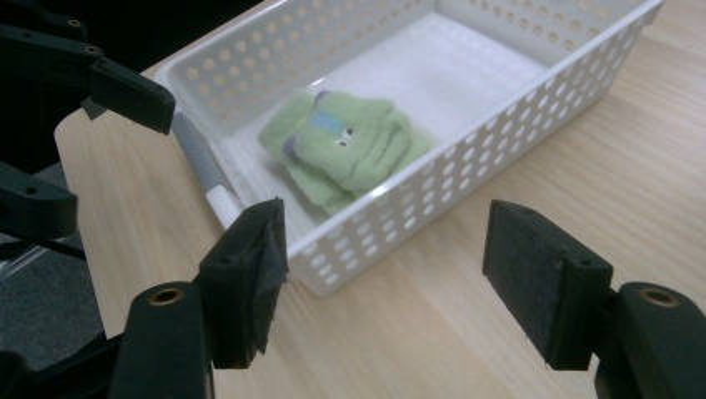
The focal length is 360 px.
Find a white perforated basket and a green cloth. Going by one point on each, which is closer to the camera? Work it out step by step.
White perforated basket: at (492, 67), depth ≈ 31.5 cm
Green cloth: at (342, 140), depth ≈ 25.3 cm
Compare the depths: 25.3 < 31.5
Closer to the camera: green cloth
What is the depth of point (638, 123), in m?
0.256
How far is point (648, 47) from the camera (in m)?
0.291
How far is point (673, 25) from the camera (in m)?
0.296
